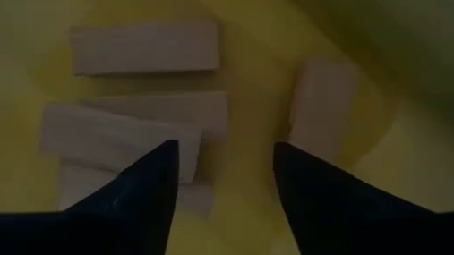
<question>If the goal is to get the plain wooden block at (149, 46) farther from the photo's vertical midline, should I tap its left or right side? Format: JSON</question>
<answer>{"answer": "right"}</answer>
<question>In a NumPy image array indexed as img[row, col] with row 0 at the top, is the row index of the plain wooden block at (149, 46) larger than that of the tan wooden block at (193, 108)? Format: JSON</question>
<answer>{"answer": "no"}</answer>
